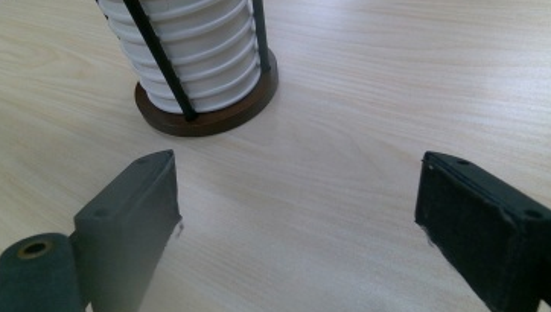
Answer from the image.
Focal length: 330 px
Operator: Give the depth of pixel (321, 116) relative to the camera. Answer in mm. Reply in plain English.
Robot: Its depth is about 215 mm.
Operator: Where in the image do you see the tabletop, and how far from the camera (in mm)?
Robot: (370, 81), 230 mm
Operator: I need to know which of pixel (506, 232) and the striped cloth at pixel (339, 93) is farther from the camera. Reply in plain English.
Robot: I can't find the striped cloth in this picture.
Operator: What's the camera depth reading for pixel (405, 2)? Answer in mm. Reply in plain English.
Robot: 291 mm from the camera.
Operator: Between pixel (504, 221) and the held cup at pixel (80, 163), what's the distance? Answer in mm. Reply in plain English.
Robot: The camera can't see the held cup from here.
